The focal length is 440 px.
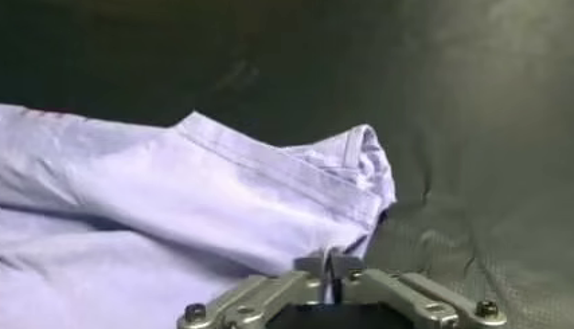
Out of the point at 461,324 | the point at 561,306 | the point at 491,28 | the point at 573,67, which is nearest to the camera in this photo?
the point at 461,324

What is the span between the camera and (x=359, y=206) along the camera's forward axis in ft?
0.873

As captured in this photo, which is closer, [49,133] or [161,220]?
[161,220]

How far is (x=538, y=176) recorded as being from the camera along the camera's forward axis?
293mm

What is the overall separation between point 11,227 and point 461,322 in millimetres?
266

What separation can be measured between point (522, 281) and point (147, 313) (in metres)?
0.213

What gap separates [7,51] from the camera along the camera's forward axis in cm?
45.5

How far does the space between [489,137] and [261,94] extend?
185 millimetres

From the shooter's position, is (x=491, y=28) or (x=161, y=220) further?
(x=491, y=28)

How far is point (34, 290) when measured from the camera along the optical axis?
0.859 ft

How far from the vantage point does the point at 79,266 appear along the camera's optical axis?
10.46 inches

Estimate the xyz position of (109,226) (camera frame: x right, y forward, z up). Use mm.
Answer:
(-109, 276, -38)

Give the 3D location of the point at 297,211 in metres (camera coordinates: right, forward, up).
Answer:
(0.007, 0.267, -0.028)

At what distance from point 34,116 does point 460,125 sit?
320 mm

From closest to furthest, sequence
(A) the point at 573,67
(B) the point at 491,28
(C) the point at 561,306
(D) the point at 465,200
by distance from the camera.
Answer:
1. (C) the point at 561,306
2. (D) the point at 465,200
3. (A) the point at 573,67
4. (B) the point at 491,28

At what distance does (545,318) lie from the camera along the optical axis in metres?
0.227

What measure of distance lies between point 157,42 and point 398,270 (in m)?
0.328

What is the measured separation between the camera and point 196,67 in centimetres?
41.1

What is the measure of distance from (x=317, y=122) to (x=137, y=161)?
0.137 m

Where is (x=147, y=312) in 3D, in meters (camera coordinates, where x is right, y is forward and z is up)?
(-0.079, 0.256, -0.084)

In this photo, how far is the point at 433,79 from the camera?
14.66 inches

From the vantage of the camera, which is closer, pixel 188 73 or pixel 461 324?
pixel 461 324

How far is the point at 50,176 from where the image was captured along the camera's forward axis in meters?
0.284
